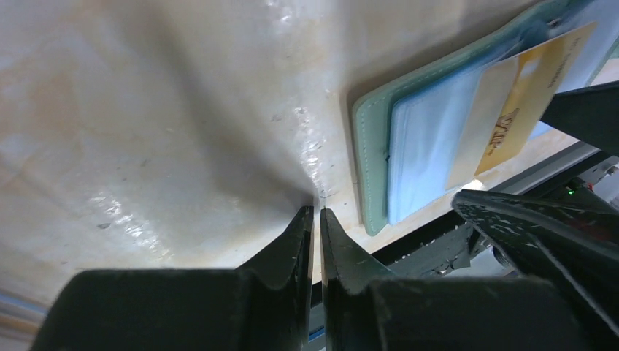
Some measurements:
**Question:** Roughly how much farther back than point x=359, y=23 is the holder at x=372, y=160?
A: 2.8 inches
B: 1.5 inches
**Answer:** B

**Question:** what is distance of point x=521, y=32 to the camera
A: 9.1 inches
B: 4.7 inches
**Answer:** B

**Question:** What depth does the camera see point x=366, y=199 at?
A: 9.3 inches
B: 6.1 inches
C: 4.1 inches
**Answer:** B

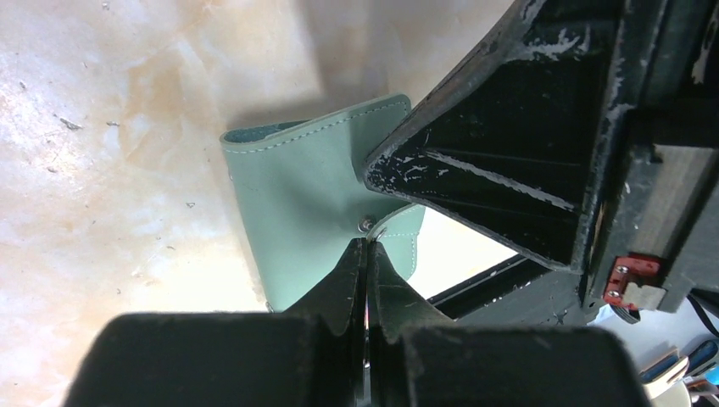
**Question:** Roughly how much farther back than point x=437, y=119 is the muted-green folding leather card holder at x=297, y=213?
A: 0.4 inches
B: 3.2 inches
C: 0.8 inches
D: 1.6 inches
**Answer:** D

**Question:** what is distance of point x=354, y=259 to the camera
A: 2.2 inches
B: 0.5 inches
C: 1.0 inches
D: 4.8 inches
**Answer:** D

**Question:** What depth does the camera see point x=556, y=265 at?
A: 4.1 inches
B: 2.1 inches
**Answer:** A

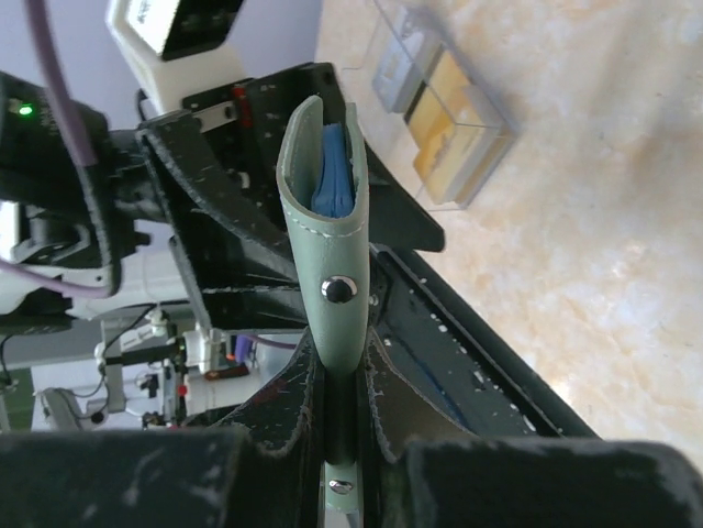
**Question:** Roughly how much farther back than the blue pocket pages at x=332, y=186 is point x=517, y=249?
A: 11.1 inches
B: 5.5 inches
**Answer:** A

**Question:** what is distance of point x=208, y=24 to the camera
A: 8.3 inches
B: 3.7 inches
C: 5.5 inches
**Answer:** A

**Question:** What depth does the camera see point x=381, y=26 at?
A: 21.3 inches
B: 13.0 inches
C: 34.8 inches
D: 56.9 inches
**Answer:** A

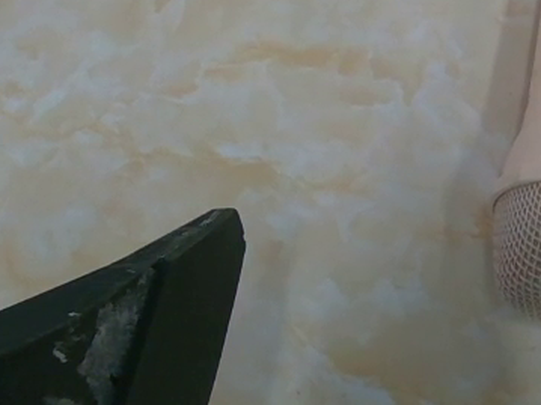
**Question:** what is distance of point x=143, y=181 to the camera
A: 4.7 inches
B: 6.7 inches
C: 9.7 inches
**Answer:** C

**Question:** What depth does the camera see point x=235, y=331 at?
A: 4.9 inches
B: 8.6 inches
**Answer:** B

